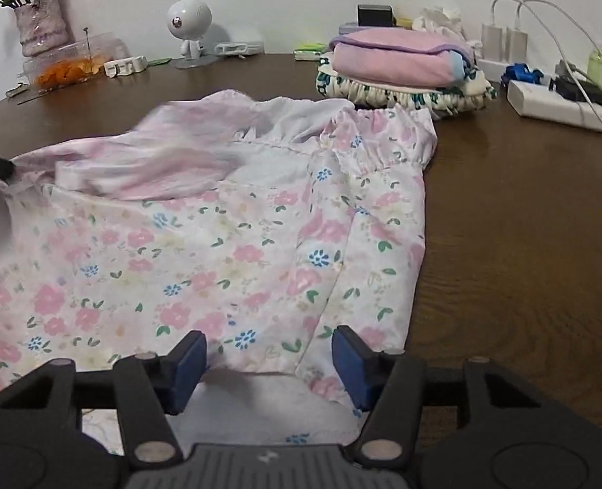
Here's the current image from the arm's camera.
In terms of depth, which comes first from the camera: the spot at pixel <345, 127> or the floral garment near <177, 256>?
floral garment near <177, 256>
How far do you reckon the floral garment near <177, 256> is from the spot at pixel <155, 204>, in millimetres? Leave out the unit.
47
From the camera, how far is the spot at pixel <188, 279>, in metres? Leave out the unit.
0.180
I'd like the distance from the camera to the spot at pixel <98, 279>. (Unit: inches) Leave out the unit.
7.1
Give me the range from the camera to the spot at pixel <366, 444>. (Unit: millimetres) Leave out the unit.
59
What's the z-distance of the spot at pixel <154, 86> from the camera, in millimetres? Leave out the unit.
553
